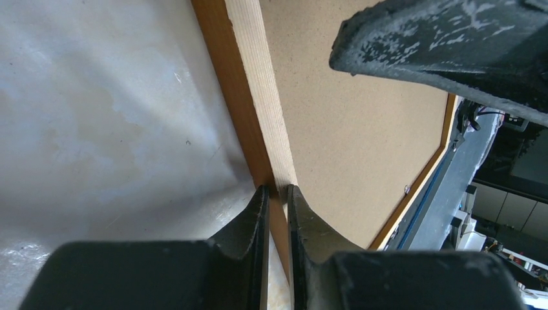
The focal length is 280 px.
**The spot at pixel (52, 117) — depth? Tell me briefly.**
The depth is 3.3 inches.

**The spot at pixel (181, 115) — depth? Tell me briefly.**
The depth is 4.5 inches.

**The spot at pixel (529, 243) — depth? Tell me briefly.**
The depth is 140.8 inches.

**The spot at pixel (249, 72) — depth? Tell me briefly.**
The depth is 4.2 inches.

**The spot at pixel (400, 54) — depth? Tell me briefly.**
The depth is 2.4 inches.

